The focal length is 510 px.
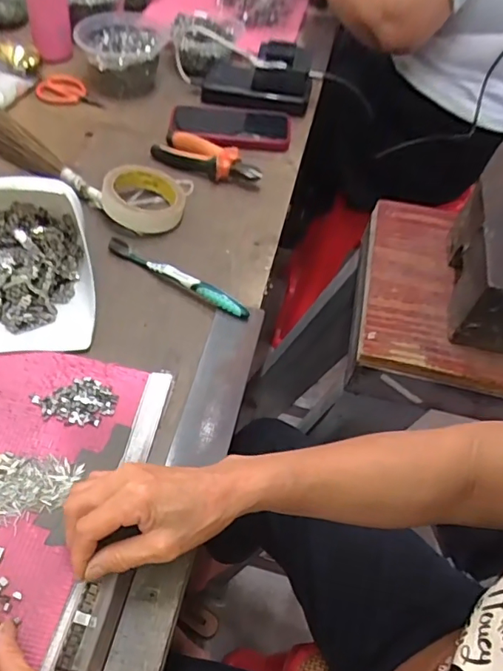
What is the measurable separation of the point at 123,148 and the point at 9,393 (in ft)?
1.528

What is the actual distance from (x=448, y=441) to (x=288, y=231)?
131.7 centimetres

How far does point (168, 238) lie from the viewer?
625mm

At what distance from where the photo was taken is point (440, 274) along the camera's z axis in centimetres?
73.0

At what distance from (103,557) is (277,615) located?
32.46 inches

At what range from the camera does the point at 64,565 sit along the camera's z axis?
1.117ft

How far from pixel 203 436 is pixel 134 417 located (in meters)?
0.064

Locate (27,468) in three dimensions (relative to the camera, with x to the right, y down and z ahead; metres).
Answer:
(-0.185, 0.108, 0.386)

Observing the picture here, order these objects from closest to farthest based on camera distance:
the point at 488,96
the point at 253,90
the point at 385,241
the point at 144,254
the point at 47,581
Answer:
the point at 47,581, the point at 144,254, the point at 385,241, the point at 253,90, the point at 488,96

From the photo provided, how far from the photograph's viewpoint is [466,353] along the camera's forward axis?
0.634 meters

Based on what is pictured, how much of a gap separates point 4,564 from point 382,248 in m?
0.600

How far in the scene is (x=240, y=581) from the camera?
1.017 m

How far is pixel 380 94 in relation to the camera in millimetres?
1201

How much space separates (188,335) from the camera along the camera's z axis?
539 millimetres

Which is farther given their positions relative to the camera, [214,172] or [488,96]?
[488,96]

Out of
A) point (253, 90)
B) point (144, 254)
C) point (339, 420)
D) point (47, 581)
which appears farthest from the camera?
point (253, 90)

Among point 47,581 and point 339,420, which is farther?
point 339,420

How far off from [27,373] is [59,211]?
0.196m

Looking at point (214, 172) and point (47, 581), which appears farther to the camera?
point (214, 172)

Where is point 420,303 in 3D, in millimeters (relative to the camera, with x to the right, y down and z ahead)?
(190, -25, 684)

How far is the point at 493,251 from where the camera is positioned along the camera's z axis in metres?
0.640

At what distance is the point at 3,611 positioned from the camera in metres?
0.306

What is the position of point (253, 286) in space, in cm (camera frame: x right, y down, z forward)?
(-0.4, -4.6, 60.7)
